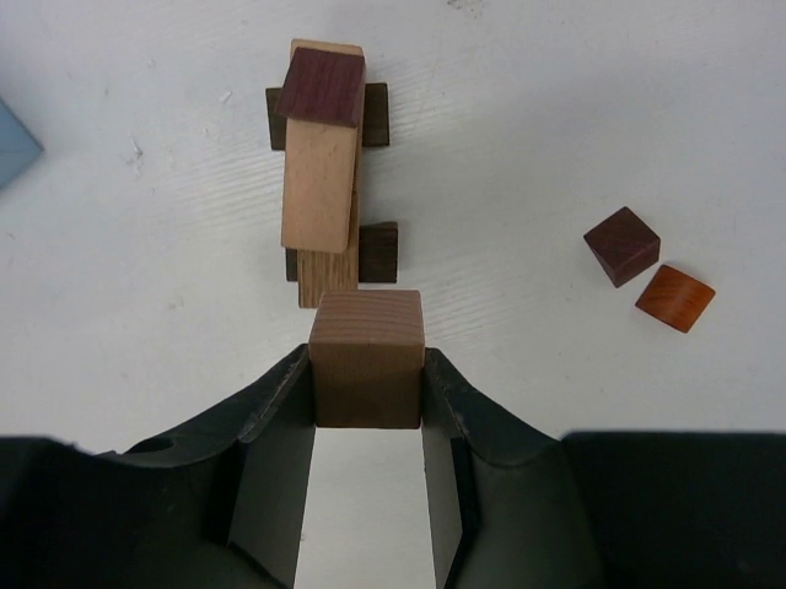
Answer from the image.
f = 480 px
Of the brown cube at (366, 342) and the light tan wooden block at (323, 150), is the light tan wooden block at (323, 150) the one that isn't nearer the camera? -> yes
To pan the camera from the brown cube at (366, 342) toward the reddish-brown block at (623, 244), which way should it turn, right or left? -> right
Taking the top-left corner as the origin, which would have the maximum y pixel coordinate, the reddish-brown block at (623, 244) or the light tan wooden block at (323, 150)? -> the reddish-brown block
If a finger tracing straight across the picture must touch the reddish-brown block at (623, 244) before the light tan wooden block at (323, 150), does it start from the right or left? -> right
